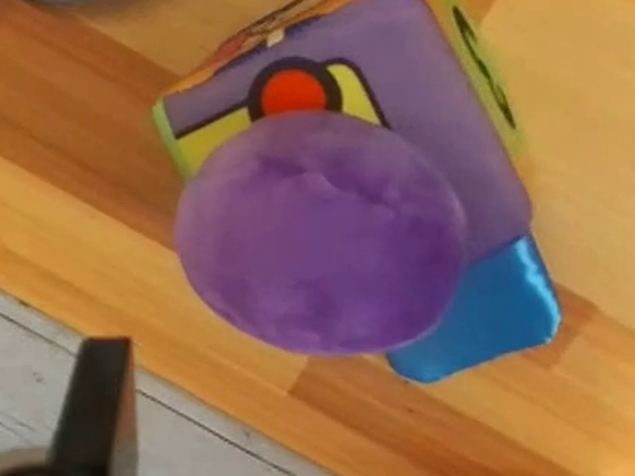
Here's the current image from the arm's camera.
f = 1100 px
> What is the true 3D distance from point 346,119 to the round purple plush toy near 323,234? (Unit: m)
Best guess: 0.033 m.
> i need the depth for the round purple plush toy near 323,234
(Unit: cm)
24.1 cm.
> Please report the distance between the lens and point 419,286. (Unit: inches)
About 9.7 in.
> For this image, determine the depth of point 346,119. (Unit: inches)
Its depth is about 10.2 in.
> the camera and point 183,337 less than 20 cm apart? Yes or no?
no
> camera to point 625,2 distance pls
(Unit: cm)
The depth is 34.5 cm.
